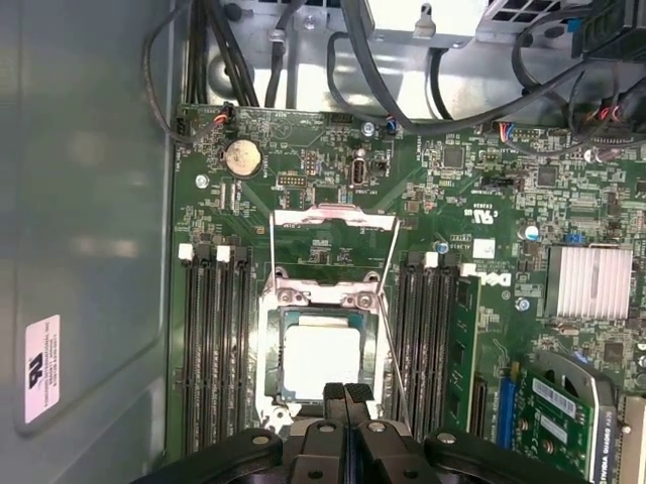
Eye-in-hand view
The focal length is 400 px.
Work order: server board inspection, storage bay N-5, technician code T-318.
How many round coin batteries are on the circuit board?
One.
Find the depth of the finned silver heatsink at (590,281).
234 mm
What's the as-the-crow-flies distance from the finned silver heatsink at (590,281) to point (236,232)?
212 mm
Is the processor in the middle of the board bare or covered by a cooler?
Bare.
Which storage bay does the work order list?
N-5.
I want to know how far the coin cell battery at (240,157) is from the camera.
228 mm
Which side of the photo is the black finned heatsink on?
The right, but it's silver.
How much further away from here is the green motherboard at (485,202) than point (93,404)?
82 mm
